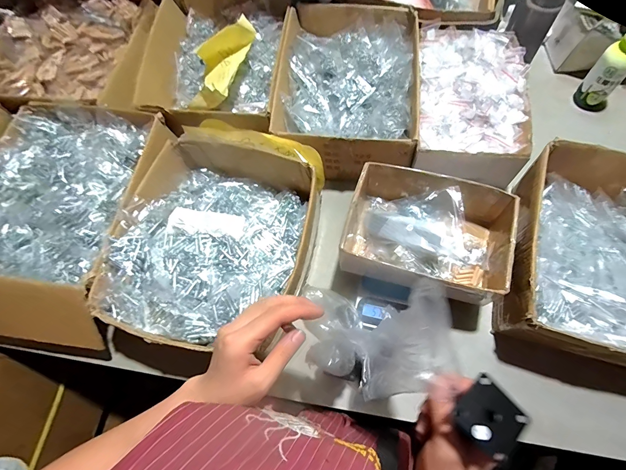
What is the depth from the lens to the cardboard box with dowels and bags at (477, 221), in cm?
52.4
